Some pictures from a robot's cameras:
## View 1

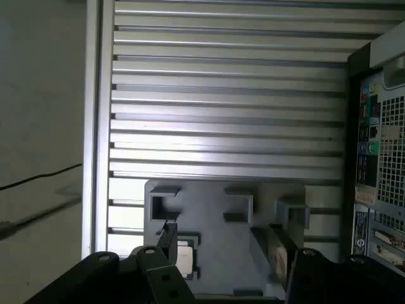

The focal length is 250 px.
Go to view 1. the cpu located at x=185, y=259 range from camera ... 32.6cm.
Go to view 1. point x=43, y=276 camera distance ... 121.2cm.
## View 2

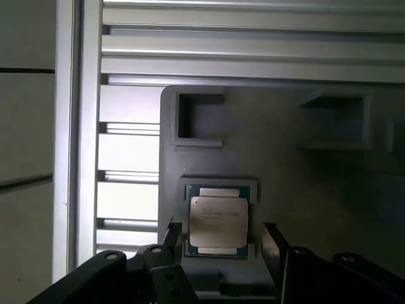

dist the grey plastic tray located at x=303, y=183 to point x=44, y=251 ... 122.5cm.
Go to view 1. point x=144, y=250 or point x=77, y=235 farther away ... Point x=77, y=235.
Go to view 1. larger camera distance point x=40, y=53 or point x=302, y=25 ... Point x=40, y=53.
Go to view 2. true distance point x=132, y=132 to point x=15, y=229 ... 119.3cm.
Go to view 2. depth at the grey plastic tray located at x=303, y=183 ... 19.5cm.
